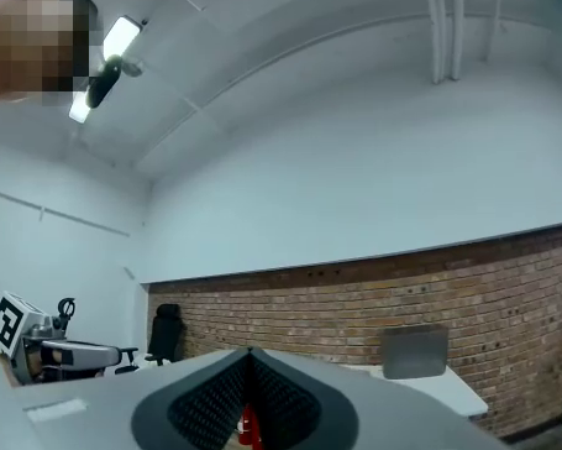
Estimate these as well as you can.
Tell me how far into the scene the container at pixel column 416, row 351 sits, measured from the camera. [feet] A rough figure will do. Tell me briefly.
2 ft.
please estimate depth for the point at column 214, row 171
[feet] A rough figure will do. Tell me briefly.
Looks like 7 ft.
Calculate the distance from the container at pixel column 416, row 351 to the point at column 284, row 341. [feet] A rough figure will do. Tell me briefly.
approx 3 ft
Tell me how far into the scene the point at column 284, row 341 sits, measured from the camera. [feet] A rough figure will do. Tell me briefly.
The point at column 284, row 341 sits about 4 ft away.
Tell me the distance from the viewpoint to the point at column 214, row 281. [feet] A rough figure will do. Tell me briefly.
Approximately 6 ft.
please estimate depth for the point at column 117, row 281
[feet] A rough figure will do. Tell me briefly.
Around 6 ft.
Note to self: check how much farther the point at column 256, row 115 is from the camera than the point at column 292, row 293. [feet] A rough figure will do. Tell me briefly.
The point at column 256, row 115 is 2 ft farther back.
